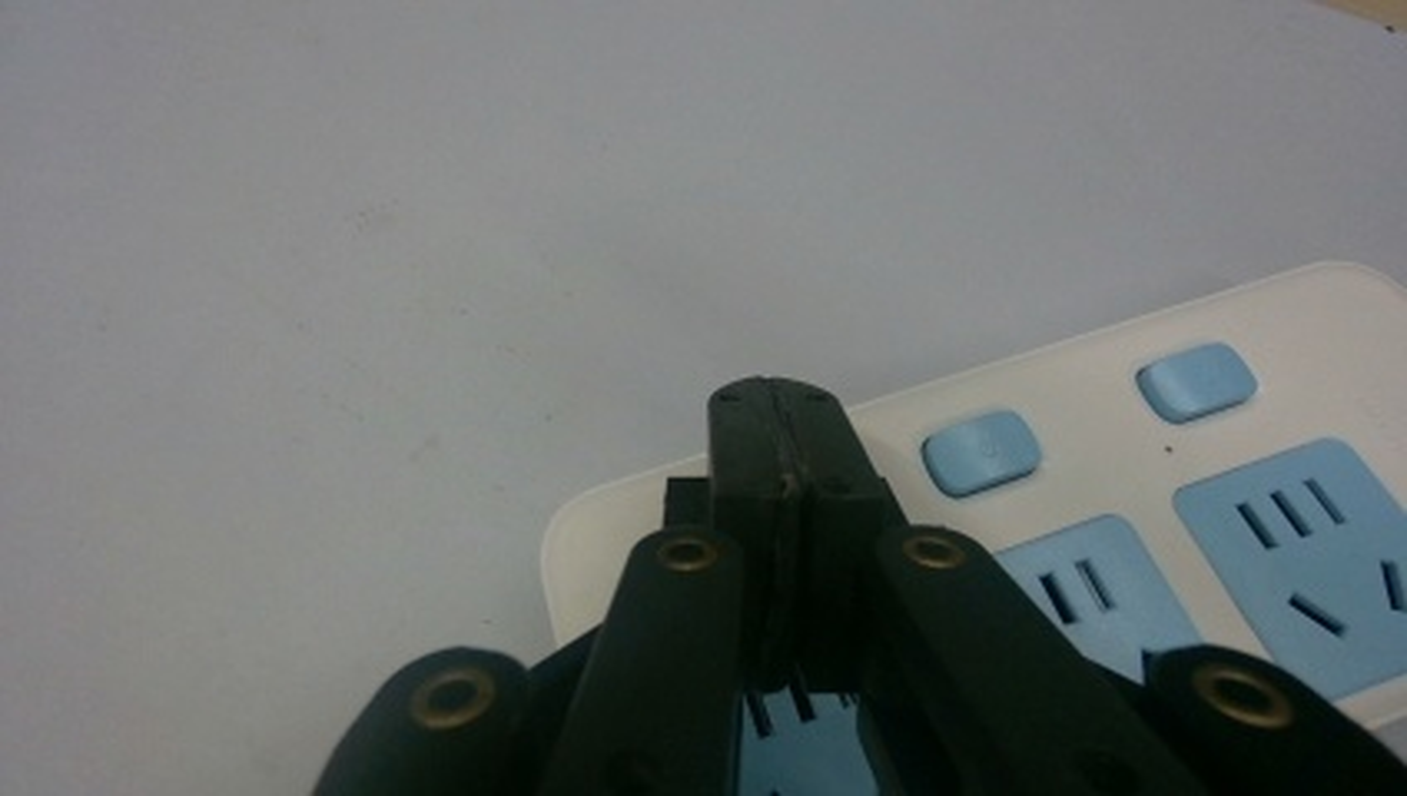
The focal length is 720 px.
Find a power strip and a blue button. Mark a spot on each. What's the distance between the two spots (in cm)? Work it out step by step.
Power strip: pixel (1166, 459), depth ~ 11.9 cm
Blue button: pixel (983, 452), depth ~ 11.8 cm
Gap across the image ~ 3.1 cm
Depth gap = 11.9 - 11.8 = 0.1 cm
Total distance = sqrt(gap across the image**2 + depth gap**2) = sqrt(3.1**2 + 0.1**2) = 3.1 cm
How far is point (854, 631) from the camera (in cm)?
7.8
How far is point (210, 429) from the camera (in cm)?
15.7
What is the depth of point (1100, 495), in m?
0.116
